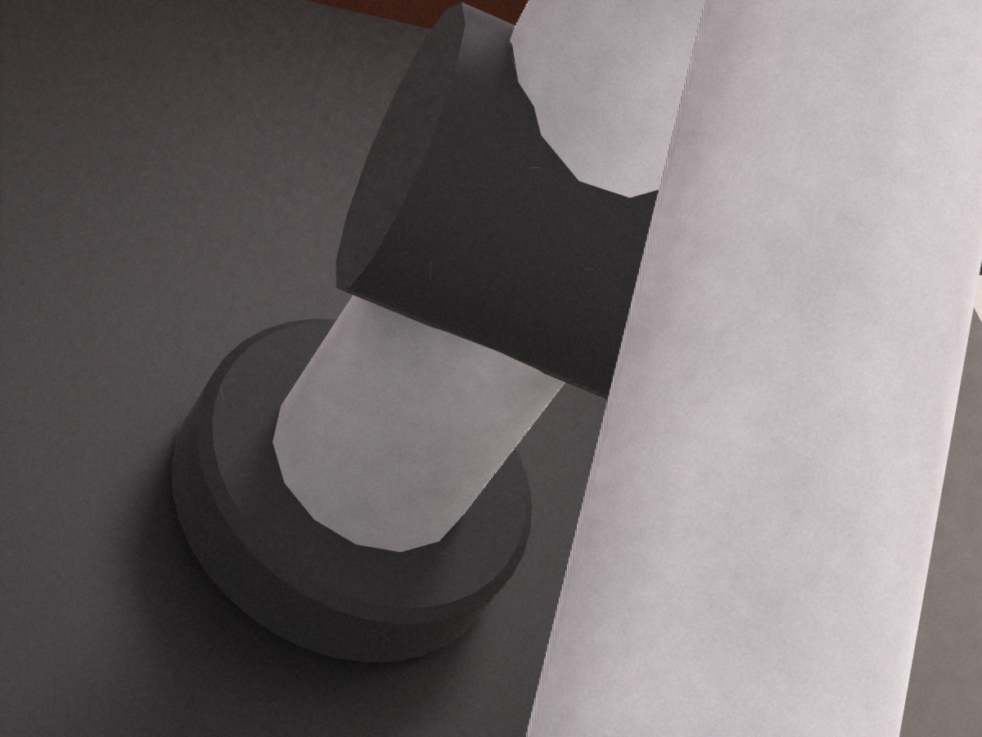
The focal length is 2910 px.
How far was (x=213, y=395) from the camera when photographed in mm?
1018

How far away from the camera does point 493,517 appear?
1039 millimetres

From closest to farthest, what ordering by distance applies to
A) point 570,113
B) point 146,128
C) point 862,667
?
point 862,667, point 570,113, point 146,128

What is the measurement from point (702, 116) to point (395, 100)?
0.306 m

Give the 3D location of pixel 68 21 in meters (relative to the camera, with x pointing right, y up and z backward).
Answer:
(-0.165, 0.135, -1.139)

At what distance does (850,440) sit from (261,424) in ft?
1.463

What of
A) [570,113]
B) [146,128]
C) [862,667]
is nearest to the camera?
[862,667]

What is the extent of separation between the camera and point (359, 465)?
38.50 inches

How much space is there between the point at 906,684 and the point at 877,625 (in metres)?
0.022

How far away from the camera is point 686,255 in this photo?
0.630 metres

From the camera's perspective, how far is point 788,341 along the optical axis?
608 millimetres

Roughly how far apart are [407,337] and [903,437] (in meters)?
0.346

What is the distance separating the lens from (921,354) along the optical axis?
62.0 centimetres

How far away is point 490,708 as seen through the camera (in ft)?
3.392

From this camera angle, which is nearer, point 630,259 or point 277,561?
point 630,259

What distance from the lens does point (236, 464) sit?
1.004 metres

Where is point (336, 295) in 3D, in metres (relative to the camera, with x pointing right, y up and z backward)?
(-0.059, 0.028, -1.116)

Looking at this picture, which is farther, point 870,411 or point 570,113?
point 570,113

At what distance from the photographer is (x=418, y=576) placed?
1009mm

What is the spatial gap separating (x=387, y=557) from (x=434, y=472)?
0.049m

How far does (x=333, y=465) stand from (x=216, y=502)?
0.143ft

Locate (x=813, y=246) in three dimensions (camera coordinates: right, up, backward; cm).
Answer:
(6.9, 2.6, -61.9)
